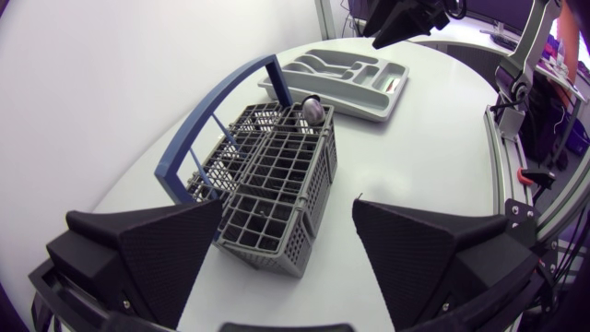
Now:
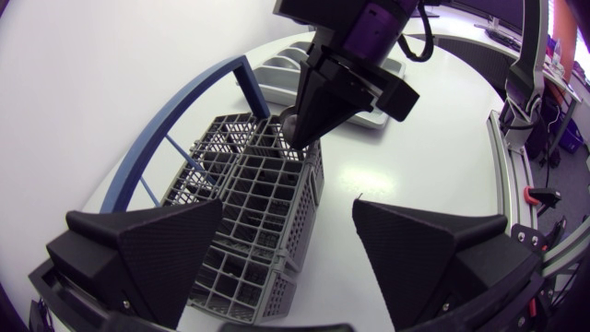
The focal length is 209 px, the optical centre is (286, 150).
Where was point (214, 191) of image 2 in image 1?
[244, 163]
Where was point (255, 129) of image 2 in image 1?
[280, 115]
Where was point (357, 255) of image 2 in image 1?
hidden
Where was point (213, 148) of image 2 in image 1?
[246, 128]
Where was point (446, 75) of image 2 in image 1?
[449, 78]
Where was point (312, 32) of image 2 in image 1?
[326, 41]
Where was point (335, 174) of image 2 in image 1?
[344, 160]
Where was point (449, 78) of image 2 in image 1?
[451, 81]
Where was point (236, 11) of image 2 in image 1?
[256, 20]
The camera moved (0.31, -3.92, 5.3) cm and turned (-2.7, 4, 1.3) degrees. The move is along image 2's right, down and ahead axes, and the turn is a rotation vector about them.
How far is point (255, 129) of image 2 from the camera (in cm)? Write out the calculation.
Match in image 1: (280, 115)
Lens distortion: small
Without the rotation = (280, 115) rotated by (2.7, -4, -1.3) degrees = (264, 105)
Parallax in y = 105 - 129 = -24 px
Pixels from centre = 105 - 150 = -45 px
Depth = (focal length * move down - pixels from centre * move ahead) / parallax = (209 * (-3.92) - (-45) * 5.3) / (-24) = (-819.28 - (-238.5)) / (-24) = -580.78 / (-24) = 24.2 cm
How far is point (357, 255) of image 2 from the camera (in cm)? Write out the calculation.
Match in image 1: hidden, so can't triangulate
Depth by eye ~ 22.9 cm
